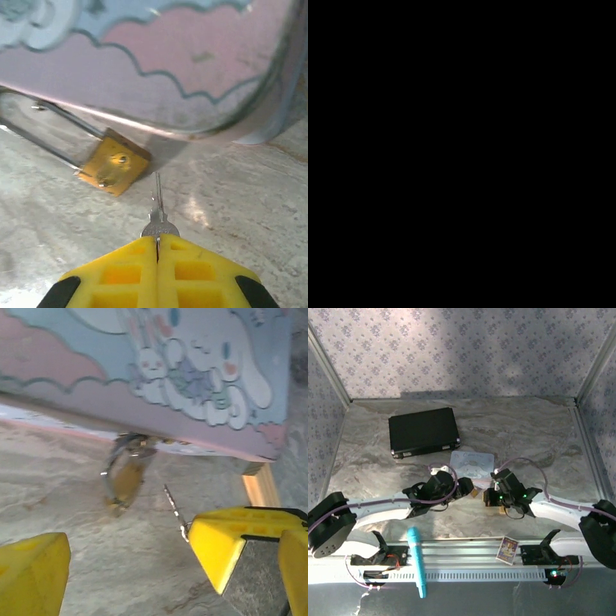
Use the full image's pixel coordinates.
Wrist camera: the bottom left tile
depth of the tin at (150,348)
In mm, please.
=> 103 mm
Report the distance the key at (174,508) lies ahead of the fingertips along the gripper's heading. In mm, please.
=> 103 mm
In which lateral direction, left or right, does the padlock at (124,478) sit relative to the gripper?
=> Left
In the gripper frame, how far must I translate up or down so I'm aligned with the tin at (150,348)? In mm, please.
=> Up 56 mm
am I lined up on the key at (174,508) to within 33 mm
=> No
